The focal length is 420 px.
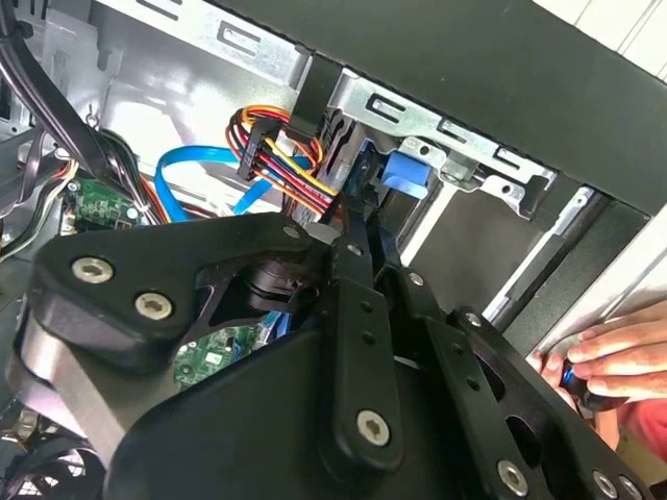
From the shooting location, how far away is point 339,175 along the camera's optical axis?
0.16 metres

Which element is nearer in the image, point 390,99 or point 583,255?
point 390,99

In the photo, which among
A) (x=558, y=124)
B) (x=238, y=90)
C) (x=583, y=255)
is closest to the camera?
(x=558, y=124)

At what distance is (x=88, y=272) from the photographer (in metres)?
0.07

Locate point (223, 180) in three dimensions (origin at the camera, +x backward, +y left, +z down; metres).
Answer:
(-0.312, 0.081, -0.051)

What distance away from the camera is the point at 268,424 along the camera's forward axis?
6.4 centimetres

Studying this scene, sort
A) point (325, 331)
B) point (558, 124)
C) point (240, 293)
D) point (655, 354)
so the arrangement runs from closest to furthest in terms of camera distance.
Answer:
point (325, 331)
point (240, 293)
point (558, 124)
point (655, 354)

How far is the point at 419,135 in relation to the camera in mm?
142

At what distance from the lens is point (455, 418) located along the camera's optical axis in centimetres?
7.5

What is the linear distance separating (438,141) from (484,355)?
0.07m

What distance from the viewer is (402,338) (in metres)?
0.11

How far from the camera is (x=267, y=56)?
11.8cm

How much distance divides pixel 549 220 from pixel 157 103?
0.25 meters

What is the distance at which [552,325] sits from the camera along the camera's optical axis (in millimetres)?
168

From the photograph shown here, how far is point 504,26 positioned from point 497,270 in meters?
0.10

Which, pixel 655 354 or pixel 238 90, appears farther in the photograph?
pixel 655 354

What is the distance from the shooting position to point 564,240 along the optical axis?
15.3cm

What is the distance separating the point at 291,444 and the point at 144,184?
0.699ft

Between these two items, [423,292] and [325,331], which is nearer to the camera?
[325,331]

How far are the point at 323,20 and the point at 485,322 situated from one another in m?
0.10

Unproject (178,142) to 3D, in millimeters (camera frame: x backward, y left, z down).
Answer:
(-296, 110, -76)

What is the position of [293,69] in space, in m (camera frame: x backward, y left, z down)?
(-0.120, 0.011, -0.052)

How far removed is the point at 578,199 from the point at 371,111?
0.08 meters
